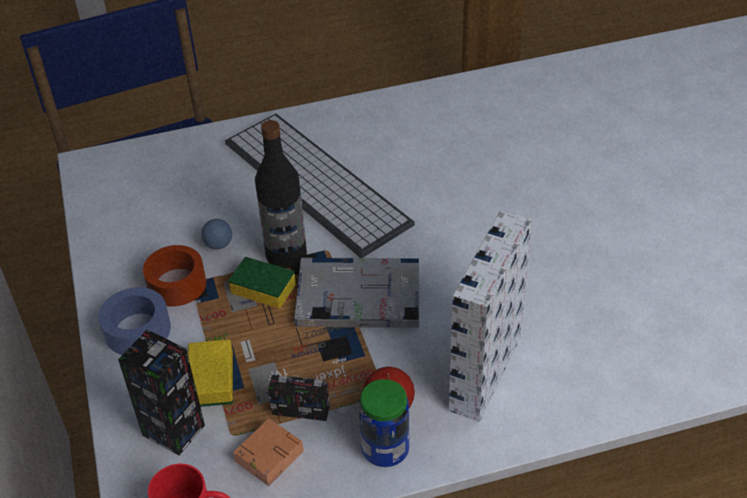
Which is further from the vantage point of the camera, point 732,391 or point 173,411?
point 732,391

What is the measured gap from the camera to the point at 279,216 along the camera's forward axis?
1.87 m

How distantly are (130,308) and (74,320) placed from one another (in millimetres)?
1338

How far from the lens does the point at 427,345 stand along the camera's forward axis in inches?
72.12

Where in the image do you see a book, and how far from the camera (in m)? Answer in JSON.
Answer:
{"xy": [358, 292], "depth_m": 1.892}

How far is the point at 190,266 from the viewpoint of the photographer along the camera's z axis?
6.420 ft

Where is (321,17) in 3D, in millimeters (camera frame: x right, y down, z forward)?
(-200, -893, 4186)

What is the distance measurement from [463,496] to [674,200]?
1015 mm

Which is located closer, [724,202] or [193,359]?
[193,359]

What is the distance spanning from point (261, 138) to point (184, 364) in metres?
0.71

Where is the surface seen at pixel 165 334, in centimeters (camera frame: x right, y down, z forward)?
(-35.5, 14.5, 185.0)

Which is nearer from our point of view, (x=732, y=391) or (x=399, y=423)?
(x=399, y=423)

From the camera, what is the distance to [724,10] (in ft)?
13.57

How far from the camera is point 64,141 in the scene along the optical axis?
2.89 metres

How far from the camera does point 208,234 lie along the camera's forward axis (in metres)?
1.97

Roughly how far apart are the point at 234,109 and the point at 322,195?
71.53 inches

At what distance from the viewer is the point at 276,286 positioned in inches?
74.26

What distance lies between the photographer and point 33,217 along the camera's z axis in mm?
3452
